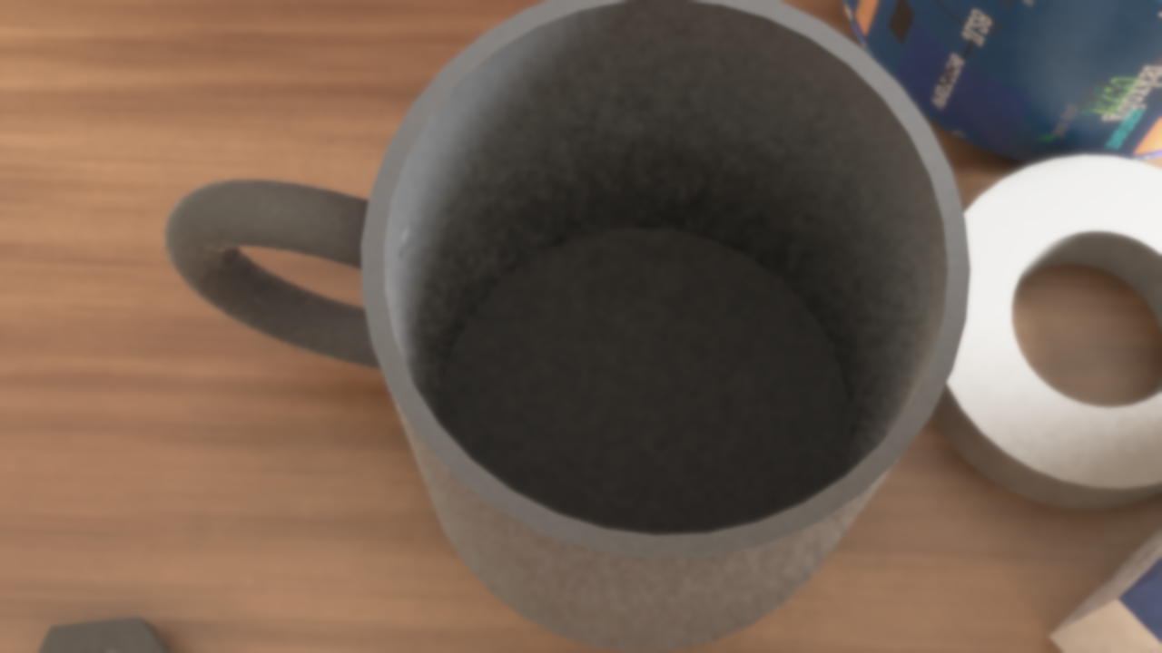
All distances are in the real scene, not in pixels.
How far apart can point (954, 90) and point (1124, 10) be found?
0.171 ft

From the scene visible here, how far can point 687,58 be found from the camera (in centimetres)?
28.6

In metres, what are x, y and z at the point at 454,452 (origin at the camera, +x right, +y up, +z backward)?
(-0.016, -0.016, -0.251)

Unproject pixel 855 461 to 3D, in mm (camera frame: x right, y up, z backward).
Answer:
(46, -23, -334)

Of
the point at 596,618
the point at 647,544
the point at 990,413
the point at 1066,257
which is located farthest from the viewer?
the point at 1066,257

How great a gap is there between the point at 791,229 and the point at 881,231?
0.040 metres

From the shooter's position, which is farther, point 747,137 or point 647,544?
point 747,137

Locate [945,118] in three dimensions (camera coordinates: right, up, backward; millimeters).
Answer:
(67, 38, -360)

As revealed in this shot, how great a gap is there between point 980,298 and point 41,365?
16.8 cm

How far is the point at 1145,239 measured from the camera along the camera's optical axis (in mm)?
344

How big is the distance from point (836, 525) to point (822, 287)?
0.262 feet

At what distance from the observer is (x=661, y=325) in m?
0.356

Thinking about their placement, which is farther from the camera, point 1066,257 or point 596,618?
point 1066,257

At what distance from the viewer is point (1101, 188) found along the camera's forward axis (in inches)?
13.66

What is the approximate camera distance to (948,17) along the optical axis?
1.079 ft

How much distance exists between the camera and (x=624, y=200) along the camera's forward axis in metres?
0.346

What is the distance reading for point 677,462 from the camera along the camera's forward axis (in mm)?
349

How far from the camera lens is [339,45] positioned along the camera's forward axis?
0.375 metres

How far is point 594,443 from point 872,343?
2.23 inches

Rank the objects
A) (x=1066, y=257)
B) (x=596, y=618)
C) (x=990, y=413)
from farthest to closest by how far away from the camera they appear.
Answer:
(x=1066, y=257)
(x=990, y=413)
(x=596, y=618)

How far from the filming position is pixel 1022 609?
1.134ft

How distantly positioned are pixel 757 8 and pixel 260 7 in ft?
0.460

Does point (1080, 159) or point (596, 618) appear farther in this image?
point (1080, 159)
